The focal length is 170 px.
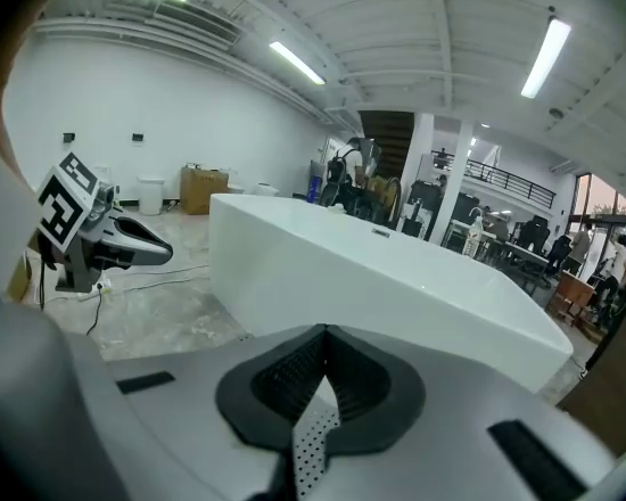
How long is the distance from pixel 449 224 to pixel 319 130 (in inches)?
142.71

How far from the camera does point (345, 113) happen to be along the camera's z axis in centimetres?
310.8

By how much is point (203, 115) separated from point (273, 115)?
4.434 ft

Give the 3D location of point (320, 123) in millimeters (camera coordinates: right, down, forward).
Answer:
(129, -3144, 3667)

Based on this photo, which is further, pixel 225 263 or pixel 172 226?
pixel 172 226

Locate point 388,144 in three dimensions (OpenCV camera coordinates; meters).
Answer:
(1.574, -2.270, 3.072)

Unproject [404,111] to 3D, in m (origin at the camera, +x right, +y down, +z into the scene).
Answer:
(1.560, -2.459, 2.242)

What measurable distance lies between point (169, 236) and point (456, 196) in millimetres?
3597

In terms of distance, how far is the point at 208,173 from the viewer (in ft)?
6.498

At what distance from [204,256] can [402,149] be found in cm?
390.8

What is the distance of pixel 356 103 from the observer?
255.0cm

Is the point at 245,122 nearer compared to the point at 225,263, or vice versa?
the point at 225,263

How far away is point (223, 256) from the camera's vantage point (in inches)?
28.92

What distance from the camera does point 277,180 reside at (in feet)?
12.006

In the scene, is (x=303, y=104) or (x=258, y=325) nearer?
(x=258, y=325)

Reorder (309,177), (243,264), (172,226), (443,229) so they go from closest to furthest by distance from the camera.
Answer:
1. (243,264)
2. (172,226)
3. (443,229)
4. (309,177)

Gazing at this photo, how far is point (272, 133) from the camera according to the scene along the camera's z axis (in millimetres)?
3049

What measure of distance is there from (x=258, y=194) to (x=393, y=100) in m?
2.971

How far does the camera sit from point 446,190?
208.9cm

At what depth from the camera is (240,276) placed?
0.660 metres

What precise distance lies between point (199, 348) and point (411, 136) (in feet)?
13.470

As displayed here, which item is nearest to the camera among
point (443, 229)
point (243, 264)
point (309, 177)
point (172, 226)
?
point (243, 264)

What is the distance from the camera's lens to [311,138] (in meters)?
3.700
